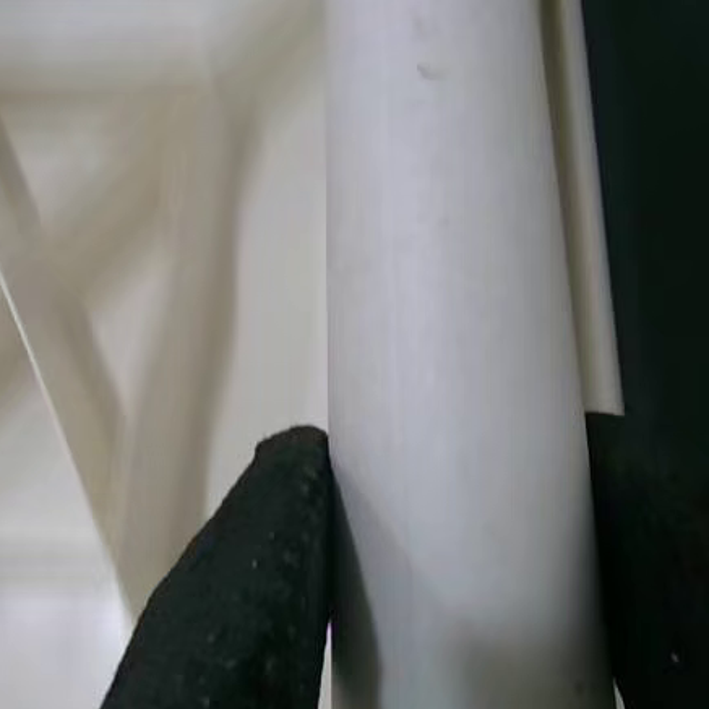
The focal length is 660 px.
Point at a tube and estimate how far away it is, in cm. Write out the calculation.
Pixel: (453, 390)
Endpoints: (329, 403), (577, 378)
Size in pixels = √((577 − 329)² + (403 − 378)²) = 249 px
Physical size ≈ 3.2 cm
Distance = focal length × physical size / size in pixels = 660 × 3.2 / 249 = 8.5 cm
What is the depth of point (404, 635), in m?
0.074
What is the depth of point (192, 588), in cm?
6.4
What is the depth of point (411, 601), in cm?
7.4
